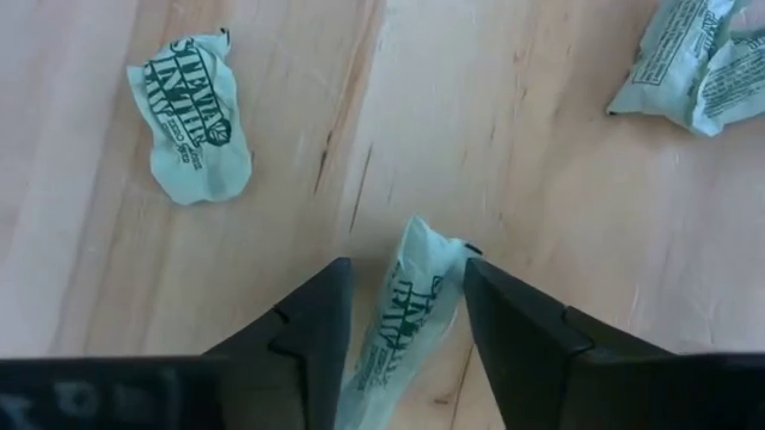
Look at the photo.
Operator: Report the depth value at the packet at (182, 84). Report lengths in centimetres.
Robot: 10.1 centimetres.
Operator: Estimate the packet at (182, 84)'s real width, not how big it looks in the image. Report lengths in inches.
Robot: 0.9 inches.
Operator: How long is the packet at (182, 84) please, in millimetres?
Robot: 42 millimetres.
